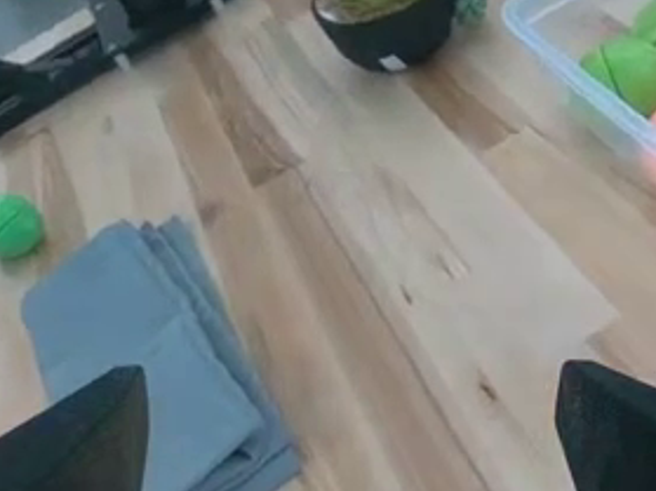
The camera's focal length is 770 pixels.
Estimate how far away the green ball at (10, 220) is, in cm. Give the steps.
Real span ≈ 4.7 cm
Endpoints: (10, 196), (10, 257)
Span in the image = 257 − 196 = 61 px
Distance = focal length × real span ÷ span in the image = 770 × 4.7 ÷ 61 = 59.3 cm
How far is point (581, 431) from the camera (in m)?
0.10
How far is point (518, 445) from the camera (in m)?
0.34
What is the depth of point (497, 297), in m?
0.40
